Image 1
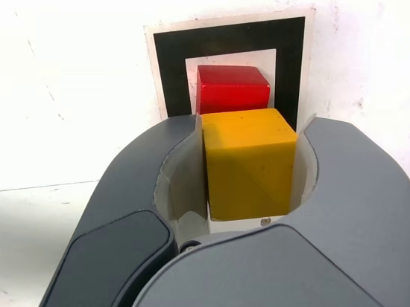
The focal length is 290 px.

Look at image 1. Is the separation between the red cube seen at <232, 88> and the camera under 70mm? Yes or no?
no
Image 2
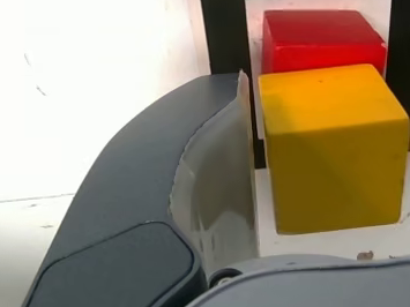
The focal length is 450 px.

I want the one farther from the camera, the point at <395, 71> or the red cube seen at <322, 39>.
the point at <395, 71>
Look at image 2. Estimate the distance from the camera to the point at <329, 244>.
260mm
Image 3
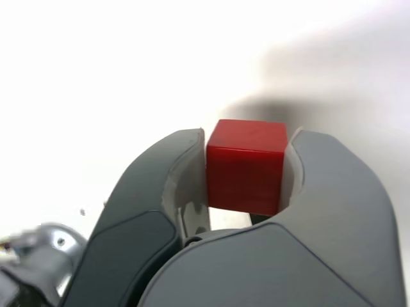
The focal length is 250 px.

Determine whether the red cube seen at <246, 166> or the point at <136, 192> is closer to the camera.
the point at <136, 192>
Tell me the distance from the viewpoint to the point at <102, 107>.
271mm
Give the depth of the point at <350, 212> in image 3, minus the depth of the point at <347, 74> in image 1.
-142mm
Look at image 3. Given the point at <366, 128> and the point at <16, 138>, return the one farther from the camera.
the point at <16, 138>
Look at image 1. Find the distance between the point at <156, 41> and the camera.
185mm
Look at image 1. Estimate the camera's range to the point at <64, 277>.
63mm
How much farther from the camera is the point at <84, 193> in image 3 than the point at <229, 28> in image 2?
150mm
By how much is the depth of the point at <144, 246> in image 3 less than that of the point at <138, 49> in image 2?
130mm
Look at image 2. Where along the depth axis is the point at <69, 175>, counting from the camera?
236mm
